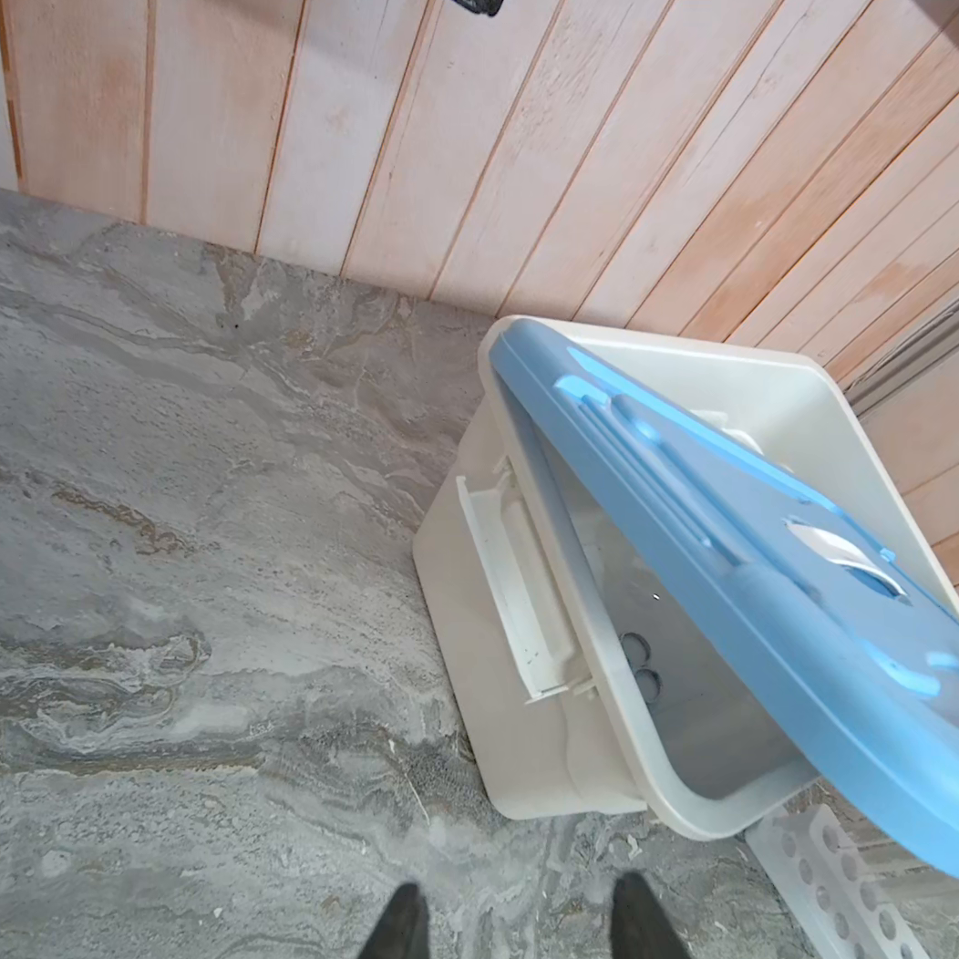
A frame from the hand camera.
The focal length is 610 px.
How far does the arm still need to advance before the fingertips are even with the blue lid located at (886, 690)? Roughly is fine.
7 cm.
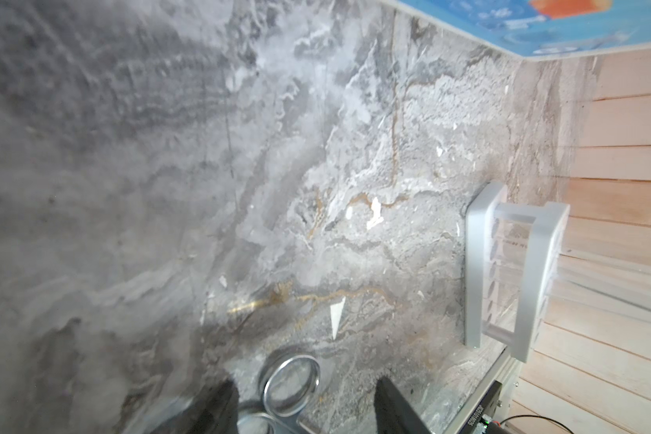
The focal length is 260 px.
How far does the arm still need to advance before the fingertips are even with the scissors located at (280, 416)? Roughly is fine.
1 cm.
